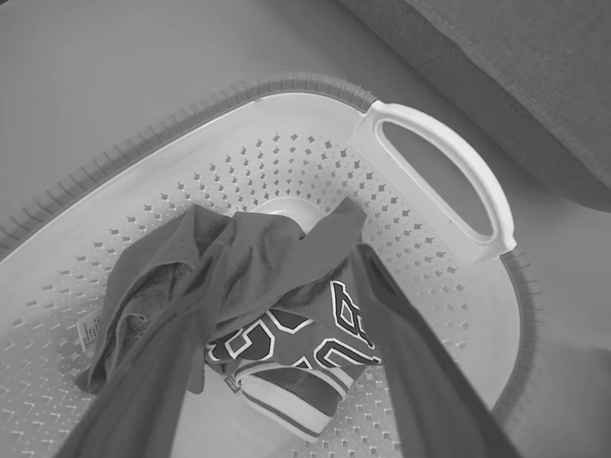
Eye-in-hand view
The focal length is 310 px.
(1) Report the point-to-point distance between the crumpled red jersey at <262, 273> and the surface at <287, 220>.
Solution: 4.3 centimeters.
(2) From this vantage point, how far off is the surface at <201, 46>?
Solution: 33.6 centimeters.
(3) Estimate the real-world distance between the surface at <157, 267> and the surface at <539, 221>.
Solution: 41.4 centimeters.
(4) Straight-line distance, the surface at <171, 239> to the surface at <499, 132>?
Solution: 30.6 centimeters.
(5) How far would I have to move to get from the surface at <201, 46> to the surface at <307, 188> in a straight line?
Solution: 21.4 centimeters.
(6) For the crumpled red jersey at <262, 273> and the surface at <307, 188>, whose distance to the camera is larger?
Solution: The surface at <307, 188>.
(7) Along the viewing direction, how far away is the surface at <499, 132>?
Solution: 30.0 centimeters.
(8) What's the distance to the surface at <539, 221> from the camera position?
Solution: 37.0 centimeters.
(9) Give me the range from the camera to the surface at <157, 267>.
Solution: 18.4 centimeters.
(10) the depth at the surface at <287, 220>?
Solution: 22.0 centimeters.
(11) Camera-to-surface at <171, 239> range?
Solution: 19.7 centimeters.
